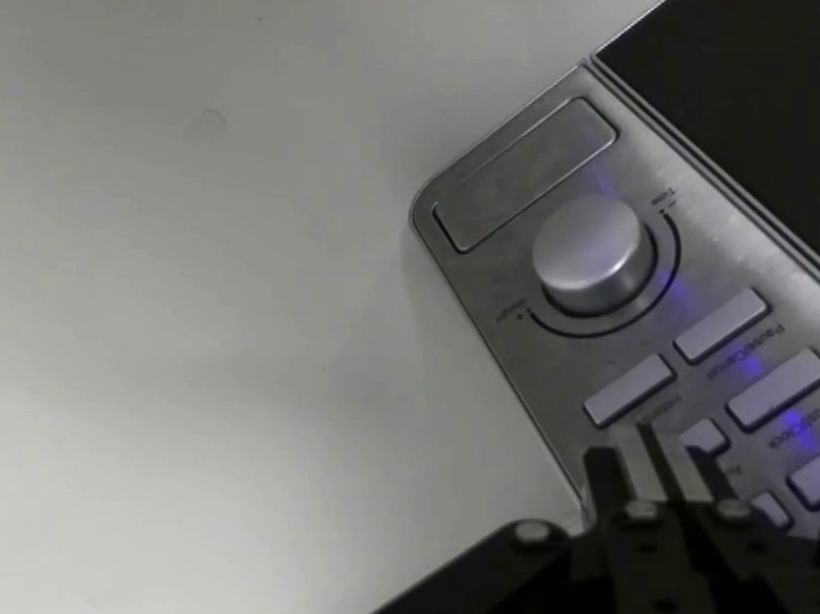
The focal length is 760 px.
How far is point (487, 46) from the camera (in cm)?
24.2
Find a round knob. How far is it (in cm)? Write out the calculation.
Position in the image: (588, 252)
Opposite edges: (540, 282), (646, 229)
Apparent span = sqrt((646 - 540)^2 + (282 - 229)^2) = 119 px
Actual span: about 3.1 cm
Depth = focal length * actual span / apparent span = 760 * 3.1 / 119 = 19.8 cm
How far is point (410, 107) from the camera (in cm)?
24.6
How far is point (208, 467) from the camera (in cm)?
32.6
